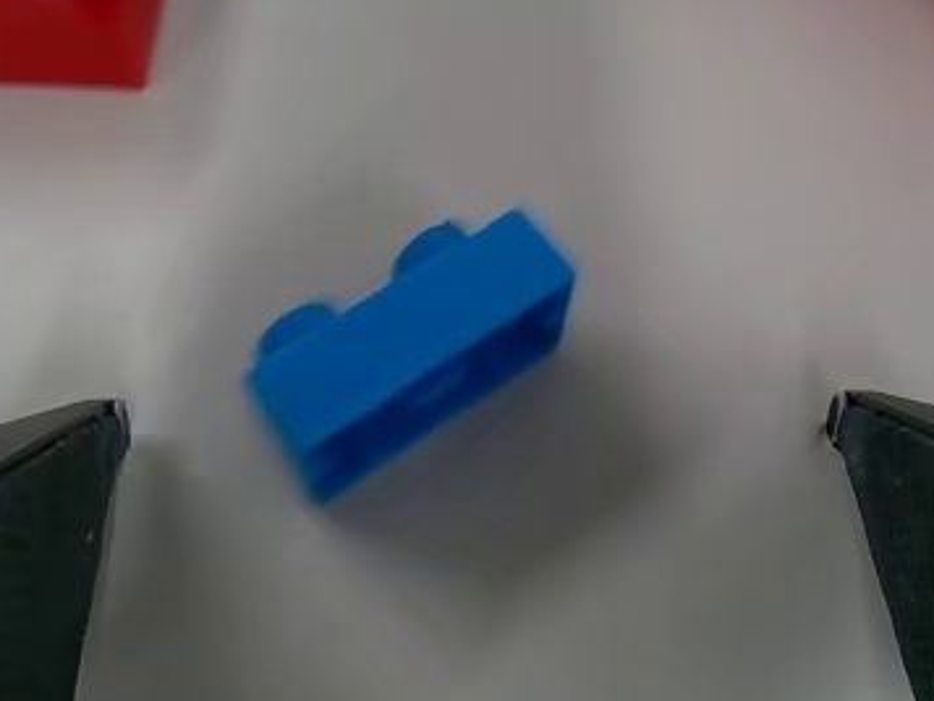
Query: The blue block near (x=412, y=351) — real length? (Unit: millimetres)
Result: 31
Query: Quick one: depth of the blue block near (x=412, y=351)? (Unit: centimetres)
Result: 9.0
